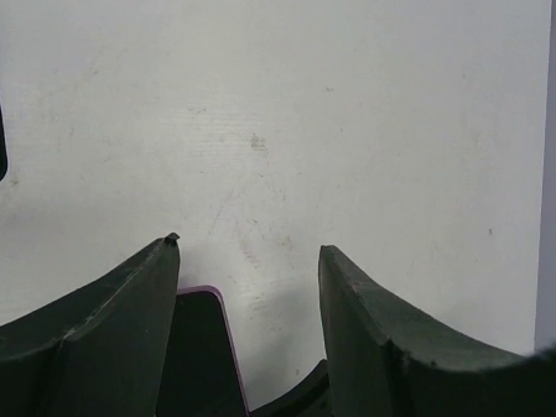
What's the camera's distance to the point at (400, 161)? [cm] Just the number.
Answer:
55.1
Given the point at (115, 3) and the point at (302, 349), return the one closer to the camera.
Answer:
point at (115, 3)
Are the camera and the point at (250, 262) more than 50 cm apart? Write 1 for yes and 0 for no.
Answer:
0
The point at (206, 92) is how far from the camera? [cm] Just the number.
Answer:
37.5
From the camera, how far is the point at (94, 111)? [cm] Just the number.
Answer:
31.9
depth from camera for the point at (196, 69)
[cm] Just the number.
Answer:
36.7
